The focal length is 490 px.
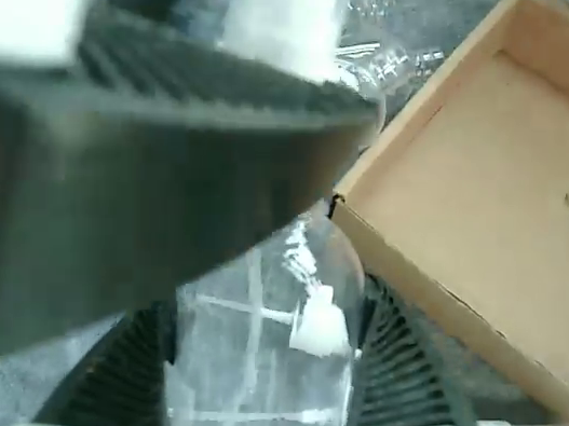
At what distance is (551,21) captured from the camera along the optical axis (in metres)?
0.235

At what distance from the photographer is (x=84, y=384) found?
84 mm

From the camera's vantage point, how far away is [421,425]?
0.080m

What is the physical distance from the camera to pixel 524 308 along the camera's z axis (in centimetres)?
21.5

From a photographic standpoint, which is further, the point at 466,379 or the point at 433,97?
the point at 433,97

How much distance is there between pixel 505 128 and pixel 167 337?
0.212 m

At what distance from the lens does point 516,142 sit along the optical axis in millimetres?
248

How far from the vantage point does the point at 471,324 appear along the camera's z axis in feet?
0.601

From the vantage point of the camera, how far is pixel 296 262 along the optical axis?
10.7 cm

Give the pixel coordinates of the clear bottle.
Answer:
[251,305]

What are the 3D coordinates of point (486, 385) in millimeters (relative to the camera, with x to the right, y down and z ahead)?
(83, 71, 204)

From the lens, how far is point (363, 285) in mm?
116

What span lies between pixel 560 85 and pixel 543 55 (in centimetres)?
1.9

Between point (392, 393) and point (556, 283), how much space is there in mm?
168

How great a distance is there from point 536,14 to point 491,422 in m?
0.189

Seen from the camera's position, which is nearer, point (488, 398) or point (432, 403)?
point (432, 403)

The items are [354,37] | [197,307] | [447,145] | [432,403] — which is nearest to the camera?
[432,403]

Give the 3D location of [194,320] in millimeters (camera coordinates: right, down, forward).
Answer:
(-20, 24, 108)
